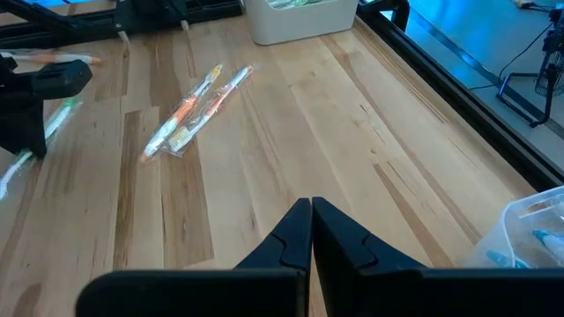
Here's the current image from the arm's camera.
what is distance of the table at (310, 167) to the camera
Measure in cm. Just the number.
31.0

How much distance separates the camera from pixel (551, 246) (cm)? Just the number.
21.9

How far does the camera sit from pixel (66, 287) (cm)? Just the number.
23.9

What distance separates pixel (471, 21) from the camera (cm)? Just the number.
220.2

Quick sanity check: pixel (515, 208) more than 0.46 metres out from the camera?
No.

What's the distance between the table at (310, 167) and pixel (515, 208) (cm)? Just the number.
17.8

